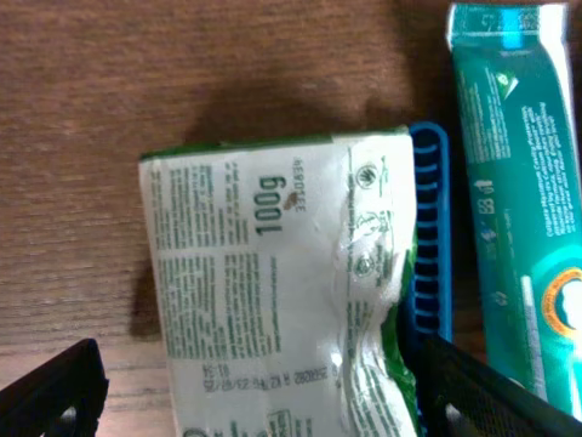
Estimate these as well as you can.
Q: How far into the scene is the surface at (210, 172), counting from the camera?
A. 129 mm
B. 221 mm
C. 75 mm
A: C
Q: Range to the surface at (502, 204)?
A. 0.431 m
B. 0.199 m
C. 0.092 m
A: C
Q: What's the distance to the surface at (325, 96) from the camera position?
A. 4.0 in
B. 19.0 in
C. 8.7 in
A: A
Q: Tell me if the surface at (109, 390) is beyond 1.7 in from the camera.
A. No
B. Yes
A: B
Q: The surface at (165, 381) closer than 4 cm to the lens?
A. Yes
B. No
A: B
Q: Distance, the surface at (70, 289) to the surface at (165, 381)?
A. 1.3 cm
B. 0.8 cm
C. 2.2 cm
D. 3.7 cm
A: D
